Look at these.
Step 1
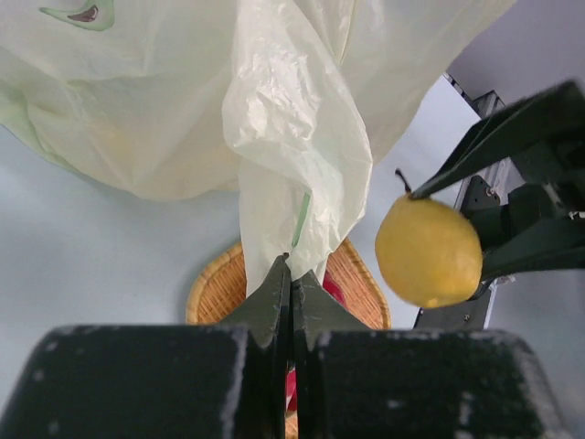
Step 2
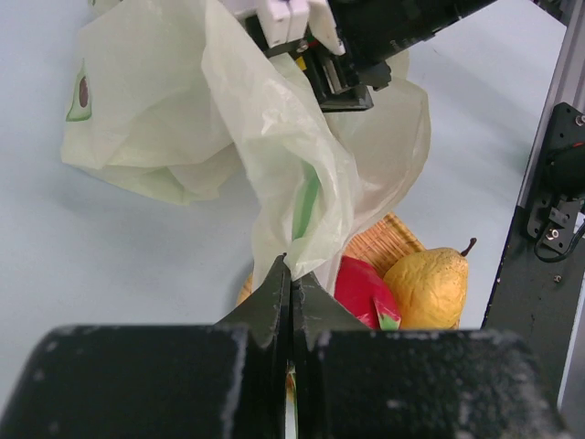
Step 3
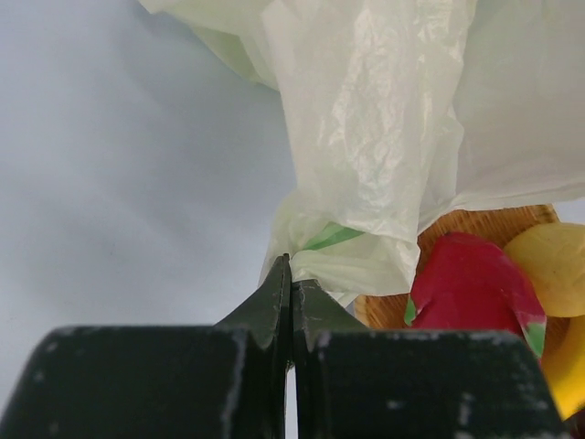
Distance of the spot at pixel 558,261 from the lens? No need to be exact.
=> 26 centimeters
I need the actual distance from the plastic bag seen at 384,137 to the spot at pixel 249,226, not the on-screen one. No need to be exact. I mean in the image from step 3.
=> 18 centimeters
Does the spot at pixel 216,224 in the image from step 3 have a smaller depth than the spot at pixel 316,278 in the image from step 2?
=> No
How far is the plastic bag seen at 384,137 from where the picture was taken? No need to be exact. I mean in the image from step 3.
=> 13 centimeters
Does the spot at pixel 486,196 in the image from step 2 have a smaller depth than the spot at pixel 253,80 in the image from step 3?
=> No
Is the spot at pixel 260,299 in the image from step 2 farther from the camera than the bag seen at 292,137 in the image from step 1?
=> No
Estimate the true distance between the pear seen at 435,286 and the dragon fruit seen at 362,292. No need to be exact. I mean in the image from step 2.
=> 7 centimeters
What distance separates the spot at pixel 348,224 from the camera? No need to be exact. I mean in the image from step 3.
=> 13 centimeters
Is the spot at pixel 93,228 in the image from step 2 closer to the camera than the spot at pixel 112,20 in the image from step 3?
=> No
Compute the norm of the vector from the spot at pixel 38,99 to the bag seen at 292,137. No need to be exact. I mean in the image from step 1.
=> 25 centimeters
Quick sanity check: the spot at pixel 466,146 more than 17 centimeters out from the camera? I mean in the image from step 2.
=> Yes
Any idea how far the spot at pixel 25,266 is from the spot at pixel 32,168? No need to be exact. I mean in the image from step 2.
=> 8 centimeters
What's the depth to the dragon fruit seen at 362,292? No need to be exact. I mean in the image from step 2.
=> 27 centimeters
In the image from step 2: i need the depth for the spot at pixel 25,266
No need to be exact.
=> 29 centimeters
